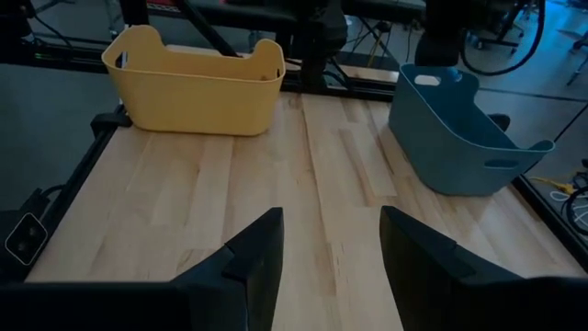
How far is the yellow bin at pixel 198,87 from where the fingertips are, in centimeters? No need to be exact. 40
